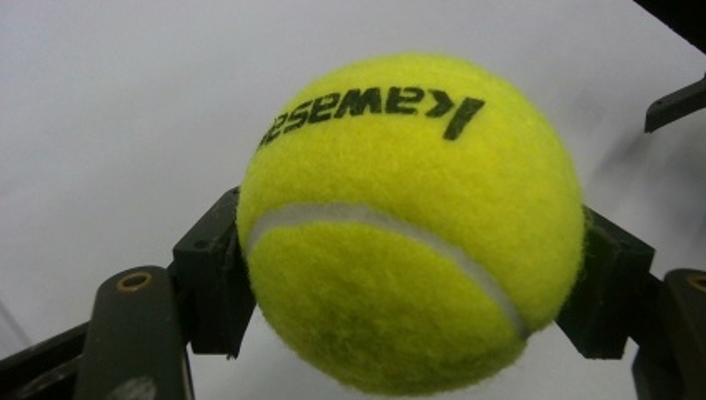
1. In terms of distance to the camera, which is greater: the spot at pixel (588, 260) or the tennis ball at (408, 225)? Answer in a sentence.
Between the spot at pixel (588, 260) and the tennis ball at (408, 225), the greater distance from the camera belongs to the spot at pixel (588, 260).
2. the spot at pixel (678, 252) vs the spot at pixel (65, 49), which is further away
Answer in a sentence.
Ranking the spot at pixel (678, 252) and the spot at pixel (65, 49) by depth, the farther comes out as the spot at pixel (678, 252).
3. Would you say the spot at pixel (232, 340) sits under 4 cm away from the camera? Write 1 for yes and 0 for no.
0
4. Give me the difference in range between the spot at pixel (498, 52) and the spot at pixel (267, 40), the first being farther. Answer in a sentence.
Seen from the camera, the spot at pixel (498, 52) lies further off than the spot at pixel (267, 40) by about 5.2 cm.
